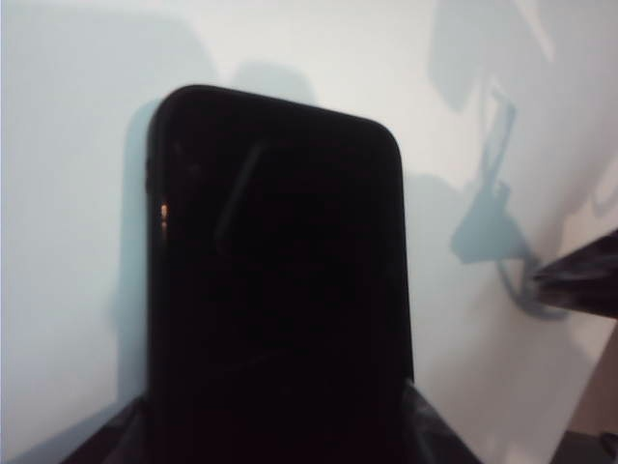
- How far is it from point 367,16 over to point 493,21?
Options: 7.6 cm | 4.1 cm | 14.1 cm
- 7.6 cm
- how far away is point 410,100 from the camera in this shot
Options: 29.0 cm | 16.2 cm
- 16.2 cm
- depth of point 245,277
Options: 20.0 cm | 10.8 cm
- 10.8 cm
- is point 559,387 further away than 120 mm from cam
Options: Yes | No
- Yes
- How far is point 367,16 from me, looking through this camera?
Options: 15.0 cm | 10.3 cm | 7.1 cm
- 15.0 cm
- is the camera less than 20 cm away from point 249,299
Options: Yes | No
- Yes
